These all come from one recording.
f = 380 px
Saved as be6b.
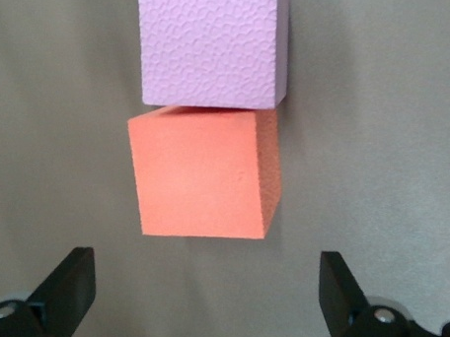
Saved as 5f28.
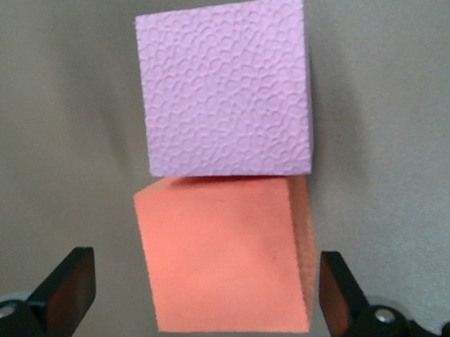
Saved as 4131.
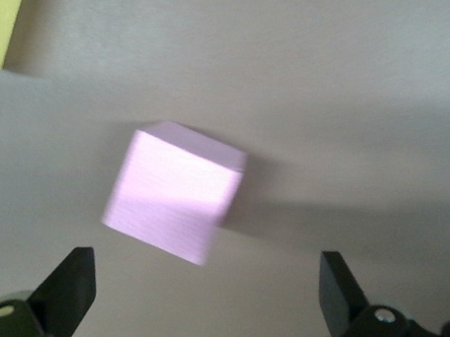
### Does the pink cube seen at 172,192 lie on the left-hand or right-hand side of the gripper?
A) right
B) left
B) left

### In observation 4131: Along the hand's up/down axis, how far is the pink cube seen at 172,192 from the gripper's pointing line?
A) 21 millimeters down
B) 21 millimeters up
B) 21 millimeters up

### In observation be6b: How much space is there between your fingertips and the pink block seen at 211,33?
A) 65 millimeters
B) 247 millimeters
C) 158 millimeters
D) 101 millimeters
D) 101 millimeters

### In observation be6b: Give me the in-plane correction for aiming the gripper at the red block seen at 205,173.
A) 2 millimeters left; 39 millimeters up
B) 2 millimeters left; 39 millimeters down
A) 2 millimeters left; 39 millimeters up

